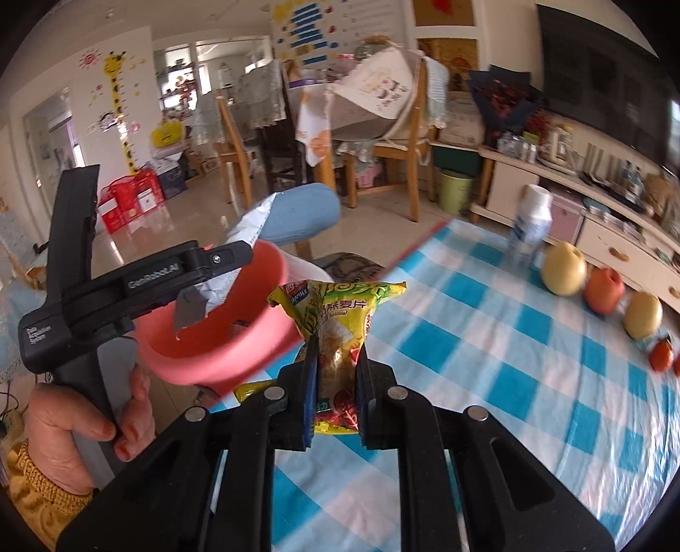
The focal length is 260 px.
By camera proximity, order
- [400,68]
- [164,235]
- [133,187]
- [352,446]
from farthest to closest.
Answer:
[133,187], [164,235], [400,68], [352,446]

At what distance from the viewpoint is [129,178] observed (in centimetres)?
198.3

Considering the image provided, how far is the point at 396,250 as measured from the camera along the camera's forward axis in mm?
1208

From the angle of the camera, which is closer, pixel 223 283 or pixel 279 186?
pixel 223 283

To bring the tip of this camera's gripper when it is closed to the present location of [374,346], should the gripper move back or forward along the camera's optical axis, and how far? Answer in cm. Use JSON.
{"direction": "forward", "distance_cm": 14.4}

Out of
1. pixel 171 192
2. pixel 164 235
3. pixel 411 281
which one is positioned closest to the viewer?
pixel 411 281

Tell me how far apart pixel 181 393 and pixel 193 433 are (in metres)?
0.860

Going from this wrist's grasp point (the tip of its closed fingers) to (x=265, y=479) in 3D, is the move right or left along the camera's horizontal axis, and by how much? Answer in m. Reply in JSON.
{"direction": "left", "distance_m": 0.018}

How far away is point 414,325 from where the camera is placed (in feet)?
0.948

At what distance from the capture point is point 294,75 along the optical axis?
1.080 m

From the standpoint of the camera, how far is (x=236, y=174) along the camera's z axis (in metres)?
1.855

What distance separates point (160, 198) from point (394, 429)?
10.259 feet

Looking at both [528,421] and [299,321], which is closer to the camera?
[299,321]

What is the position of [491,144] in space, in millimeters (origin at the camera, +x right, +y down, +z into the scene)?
(818, -701, 1067)

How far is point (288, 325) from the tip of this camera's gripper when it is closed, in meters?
0.184

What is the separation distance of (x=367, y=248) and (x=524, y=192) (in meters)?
0.877

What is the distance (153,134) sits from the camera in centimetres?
211.5

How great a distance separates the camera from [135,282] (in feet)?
0.317

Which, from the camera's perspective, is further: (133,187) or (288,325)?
(133,187)

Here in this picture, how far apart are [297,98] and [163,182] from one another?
2161 mm

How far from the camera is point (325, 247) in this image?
1.269 metres

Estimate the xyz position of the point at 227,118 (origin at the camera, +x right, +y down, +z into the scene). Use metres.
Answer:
(-0.670, -0.980, 1.284)

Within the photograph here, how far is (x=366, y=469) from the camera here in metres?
0.172

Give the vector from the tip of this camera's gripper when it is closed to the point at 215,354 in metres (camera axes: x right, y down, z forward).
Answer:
(-0.113, 0.035, 0.085)

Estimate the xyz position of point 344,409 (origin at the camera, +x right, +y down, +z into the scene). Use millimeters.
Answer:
(3, 53, 95)

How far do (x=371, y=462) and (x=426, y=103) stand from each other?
52.01 inches

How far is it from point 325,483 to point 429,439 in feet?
0.557
